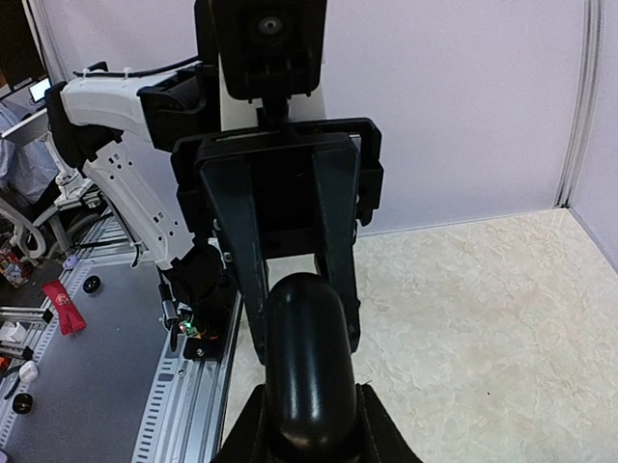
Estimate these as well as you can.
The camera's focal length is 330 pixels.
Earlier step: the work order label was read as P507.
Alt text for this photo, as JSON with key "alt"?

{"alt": "Wrist-camera view of a black robot gripper above a pale speckled surface, with a white and black robot arm at left"}

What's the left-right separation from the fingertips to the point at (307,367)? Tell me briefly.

2 millimeters to the left, approximately.

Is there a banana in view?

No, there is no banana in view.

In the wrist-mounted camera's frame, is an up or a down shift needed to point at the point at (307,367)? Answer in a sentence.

It has to go up to point at the point at (307,367).

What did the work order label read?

P507

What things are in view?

A black gripper, a white and black robot arm, a pale speckled surface, a grey surface with metal rails, a small red item, some cables and pale wall panels.

